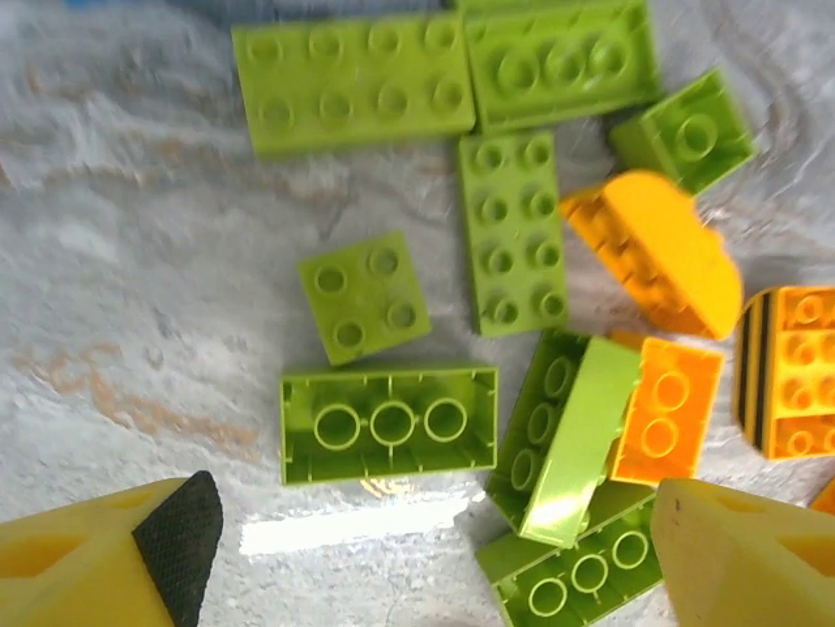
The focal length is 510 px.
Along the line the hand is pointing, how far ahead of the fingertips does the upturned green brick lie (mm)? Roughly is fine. 58
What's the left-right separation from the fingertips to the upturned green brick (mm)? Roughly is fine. 12 left
